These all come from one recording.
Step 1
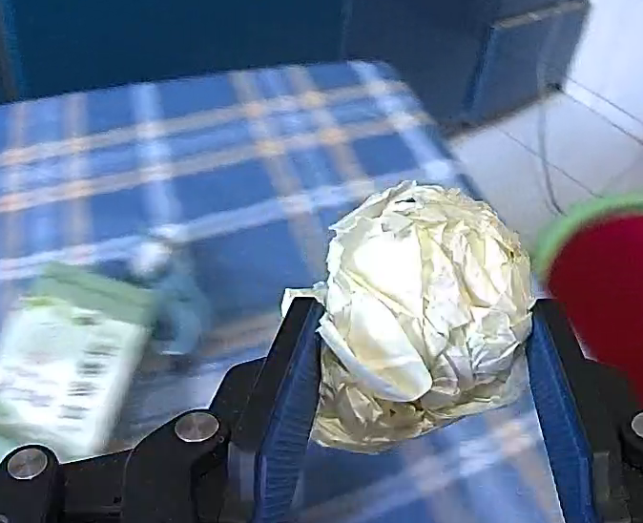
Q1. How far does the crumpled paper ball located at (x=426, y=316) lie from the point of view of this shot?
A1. 4.3 inches.

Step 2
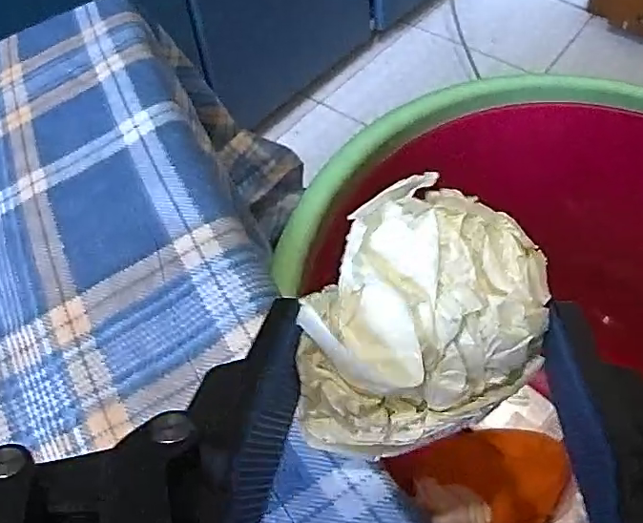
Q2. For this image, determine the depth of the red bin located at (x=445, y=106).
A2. 9.2 inches.

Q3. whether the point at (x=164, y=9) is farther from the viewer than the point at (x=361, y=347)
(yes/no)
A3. Yes.

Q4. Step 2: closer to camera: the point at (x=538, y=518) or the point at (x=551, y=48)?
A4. The point at (x=538, y=518).

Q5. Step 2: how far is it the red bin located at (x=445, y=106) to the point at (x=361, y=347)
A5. 6.0 inches.

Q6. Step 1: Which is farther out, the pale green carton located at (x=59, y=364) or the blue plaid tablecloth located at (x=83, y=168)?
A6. The blue plaid tablecloth.

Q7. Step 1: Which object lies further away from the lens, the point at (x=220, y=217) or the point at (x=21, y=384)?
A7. The point at (x=220, y=217).

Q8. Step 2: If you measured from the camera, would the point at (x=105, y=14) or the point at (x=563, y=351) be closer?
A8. The point at (x=563, y=351).

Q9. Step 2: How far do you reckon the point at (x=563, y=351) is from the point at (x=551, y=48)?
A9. 44.3 inches.

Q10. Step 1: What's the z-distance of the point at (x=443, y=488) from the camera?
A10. 8.2 inches.

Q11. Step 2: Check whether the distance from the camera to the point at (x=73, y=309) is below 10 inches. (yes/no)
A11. Yes.

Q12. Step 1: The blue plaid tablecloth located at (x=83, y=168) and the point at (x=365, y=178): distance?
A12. 6.3 inches.

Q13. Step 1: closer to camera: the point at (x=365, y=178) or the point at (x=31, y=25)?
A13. The point at (x=365, y=178).

